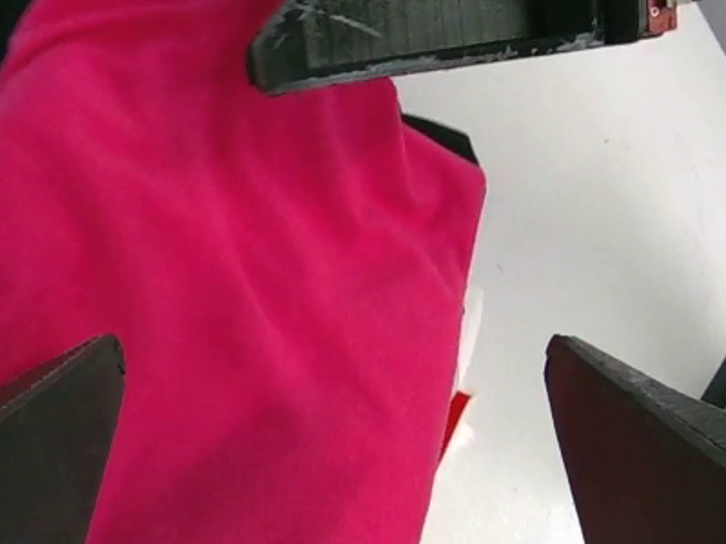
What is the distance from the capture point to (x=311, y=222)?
24.2cm

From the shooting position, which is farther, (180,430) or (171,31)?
(171,31)

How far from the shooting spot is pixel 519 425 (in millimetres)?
395

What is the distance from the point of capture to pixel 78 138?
0.191 m

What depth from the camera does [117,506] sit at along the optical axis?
176 millimetres

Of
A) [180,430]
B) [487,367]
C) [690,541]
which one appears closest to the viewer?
[690,541]

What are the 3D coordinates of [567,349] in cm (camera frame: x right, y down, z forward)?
(4.0, 1.5, 14.0)

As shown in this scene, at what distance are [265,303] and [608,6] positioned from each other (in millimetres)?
124

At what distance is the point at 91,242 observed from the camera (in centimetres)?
18.6

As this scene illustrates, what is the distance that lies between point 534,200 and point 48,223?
323mm

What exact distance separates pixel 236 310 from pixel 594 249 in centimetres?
31.7

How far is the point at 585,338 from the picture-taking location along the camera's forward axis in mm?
441

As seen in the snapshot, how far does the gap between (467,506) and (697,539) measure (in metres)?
0.288

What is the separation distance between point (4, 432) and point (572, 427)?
97 millimetres

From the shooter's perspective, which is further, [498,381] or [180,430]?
[498,381]

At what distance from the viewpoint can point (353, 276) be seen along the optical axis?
246mm

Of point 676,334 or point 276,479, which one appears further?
point 676,334

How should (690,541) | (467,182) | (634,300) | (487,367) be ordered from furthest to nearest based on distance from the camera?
1. (634,300)
2. (487,367)
3. (467,182)
4. (690,541)

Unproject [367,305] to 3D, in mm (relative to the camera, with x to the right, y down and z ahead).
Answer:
(1, 11, 245)

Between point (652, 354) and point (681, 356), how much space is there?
0.107 feet

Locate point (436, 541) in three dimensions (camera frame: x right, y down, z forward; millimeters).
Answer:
(36, 131, 348)

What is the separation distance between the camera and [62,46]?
19.9cm

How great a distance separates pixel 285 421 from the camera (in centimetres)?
20.9
